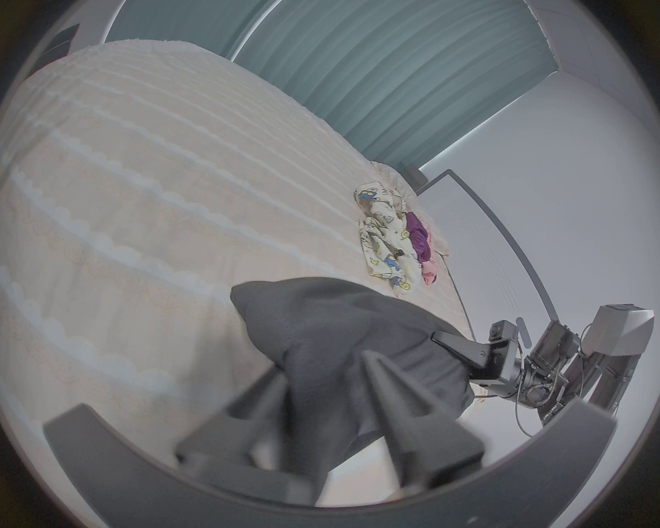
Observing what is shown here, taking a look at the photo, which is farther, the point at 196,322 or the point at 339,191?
the point at 339,191

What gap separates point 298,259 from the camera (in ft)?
0.698

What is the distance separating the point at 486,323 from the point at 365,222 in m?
0.835

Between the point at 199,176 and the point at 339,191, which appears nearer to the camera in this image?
the point at 199,176

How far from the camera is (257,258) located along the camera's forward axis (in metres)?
0.174

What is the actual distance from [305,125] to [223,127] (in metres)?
0.448

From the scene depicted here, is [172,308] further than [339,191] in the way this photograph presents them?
No

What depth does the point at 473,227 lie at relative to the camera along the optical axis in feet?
2.936

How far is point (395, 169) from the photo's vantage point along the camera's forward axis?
1.542 m

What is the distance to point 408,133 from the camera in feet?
4.014

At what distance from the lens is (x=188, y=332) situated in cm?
10.1

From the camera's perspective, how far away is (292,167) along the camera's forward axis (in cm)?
31.9

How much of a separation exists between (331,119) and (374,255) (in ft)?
4.391

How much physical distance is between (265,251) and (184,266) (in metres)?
0.083

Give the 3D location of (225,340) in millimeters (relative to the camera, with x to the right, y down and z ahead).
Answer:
(-79, 57, 117)

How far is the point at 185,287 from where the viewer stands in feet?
0.372

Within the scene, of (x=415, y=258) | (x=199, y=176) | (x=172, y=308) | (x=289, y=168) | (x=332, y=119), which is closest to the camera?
(x=172, y=308)

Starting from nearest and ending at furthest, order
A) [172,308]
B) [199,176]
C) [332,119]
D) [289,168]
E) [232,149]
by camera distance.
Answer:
[172,308]
[199,176]
[232,149]
[289,168]
[332,119]

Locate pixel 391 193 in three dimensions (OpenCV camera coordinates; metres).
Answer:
(0.174, -0.199, 0.464)

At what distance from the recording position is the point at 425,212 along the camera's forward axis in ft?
2.791

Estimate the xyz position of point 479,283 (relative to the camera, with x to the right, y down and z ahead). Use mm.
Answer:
(799, 103, 773)

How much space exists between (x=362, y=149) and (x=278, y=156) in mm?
1365

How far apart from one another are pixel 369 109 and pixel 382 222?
1279 millimetres
